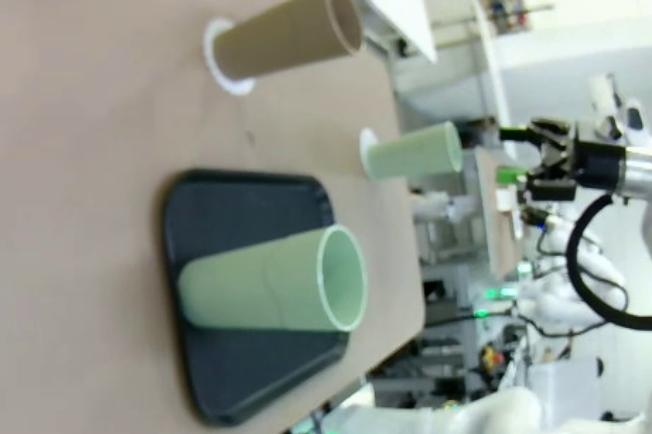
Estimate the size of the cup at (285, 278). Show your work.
Physical span ≈ 17.2 cm
Opposite edges: (178, 278), (365, 278)
Span in pixels = 365 − 178 = 187 px
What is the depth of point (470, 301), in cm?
226.6
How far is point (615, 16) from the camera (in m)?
3.05
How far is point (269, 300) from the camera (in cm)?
41.3
